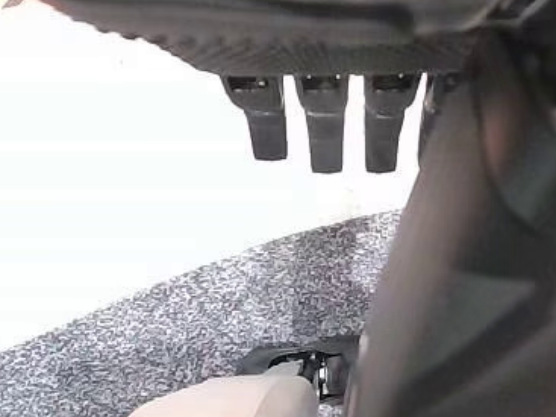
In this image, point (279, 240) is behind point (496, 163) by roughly 48.8 centimeters.
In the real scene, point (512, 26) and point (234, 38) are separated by 4.1 centimeters, point to point.
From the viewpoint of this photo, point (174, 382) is 53.4 centimeters away.
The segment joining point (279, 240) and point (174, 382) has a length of 18.7 centimeters.
